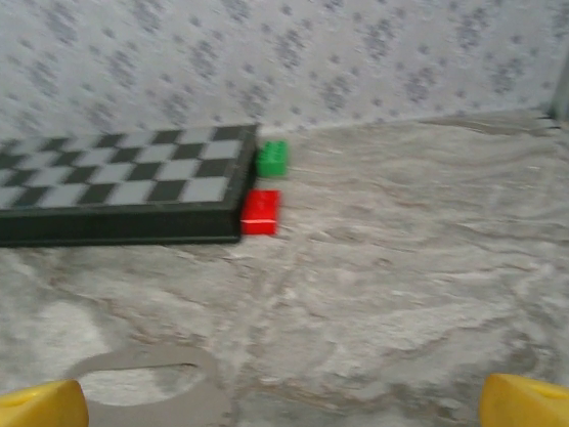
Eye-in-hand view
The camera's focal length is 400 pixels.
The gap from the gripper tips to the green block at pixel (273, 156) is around 409 millimeters.
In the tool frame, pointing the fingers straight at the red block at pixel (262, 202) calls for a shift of 16 millimeters left and 63 millimeters down.
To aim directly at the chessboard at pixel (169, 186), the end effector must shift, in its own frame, down.
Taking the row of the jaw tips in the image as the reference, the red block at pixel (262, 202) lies above it.
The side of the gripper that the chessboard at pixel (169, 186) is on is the left.
